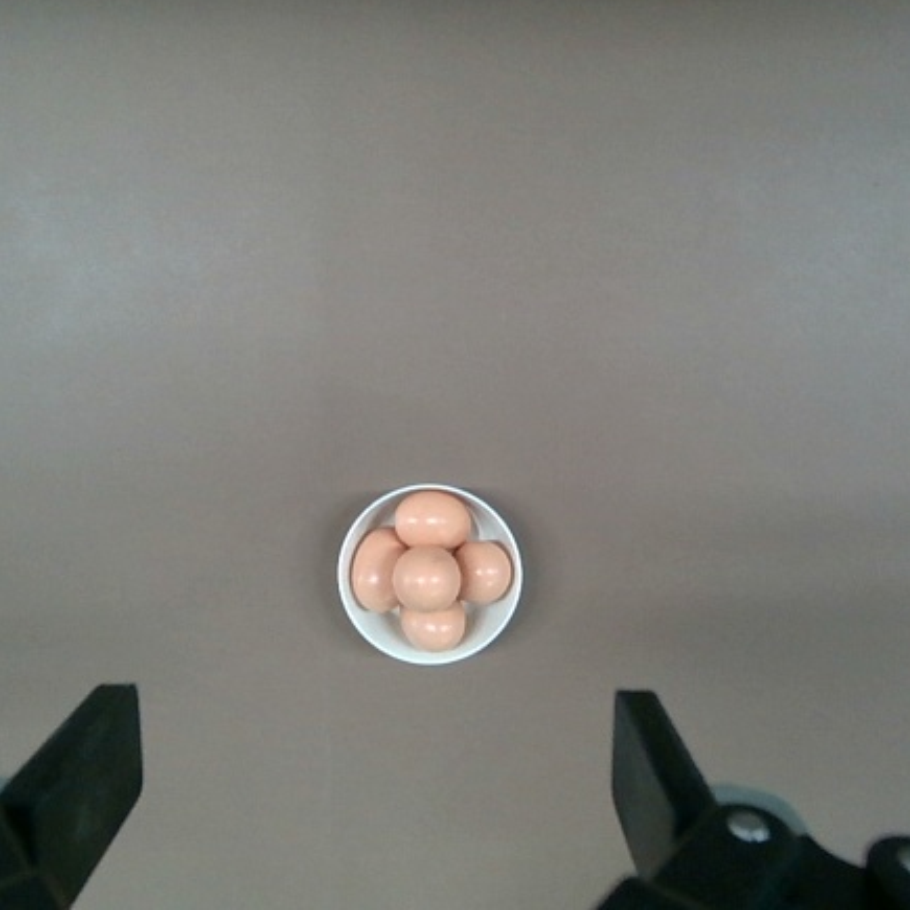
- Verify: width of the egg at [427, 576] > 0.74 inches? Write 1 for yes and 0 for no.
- 1
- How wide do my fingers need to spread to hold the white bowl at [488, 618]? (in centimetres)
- 11.9 centimetres
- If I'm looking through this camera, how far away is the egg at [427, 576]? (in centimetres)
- 50.8 centimetres
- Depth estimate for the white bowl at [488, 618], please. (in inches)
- 21.1 inches
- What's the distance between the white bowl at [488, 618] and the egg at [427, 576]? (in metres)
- 0.060 metres
